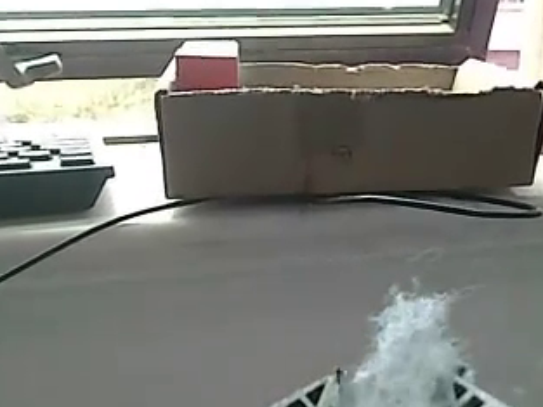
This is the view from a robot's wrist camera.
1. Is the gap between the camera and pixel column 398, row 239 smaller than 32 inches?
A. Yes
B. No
A
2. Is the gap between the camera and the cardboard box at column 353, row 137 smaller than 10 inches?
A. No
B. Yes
A
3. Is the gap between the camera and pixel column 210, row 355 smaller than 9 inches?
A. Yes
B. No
B
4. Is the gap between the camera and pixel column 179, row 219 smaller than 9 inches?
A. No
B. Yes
A
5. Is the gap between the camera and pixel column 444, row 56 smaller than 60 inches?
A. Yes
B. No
A
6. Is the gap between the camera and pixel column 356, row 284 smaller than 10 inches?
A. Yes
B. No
B
